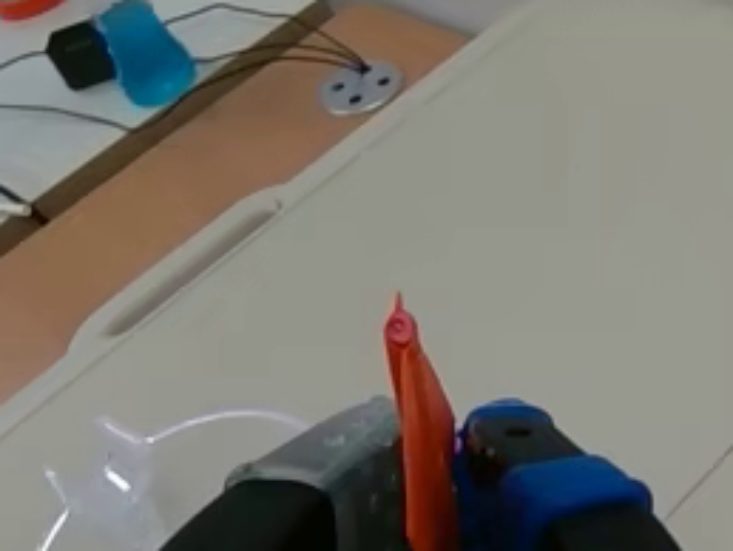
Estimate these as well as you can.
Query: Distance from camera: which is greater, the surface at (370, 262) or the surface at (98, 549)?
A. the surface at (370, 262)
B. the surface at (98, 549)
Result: A.
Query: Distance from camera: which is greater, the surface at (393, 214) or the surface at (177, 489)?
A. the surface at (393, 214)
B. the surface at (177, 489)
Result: A.
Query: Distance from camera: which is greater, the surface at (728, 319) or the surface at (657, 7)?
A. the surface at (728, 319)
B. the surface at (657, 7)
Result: B.
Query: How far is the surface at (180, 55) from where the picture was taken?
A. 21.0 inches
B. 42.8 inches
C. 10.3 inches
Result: B.
